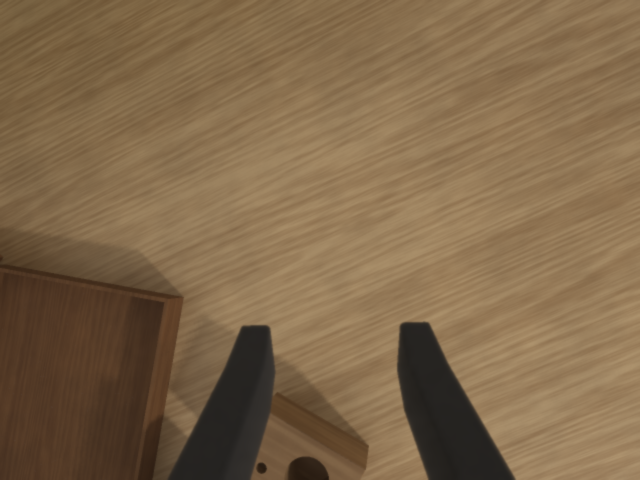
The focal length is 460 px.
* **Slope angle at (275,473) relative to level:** 0 degrees
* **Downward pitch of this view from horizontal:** 81 degrees
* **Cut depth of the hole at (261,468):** 1 centimetre
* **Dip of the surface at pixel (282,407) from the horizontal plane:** 90 degrees
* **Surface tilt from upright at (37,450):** 90 degrees
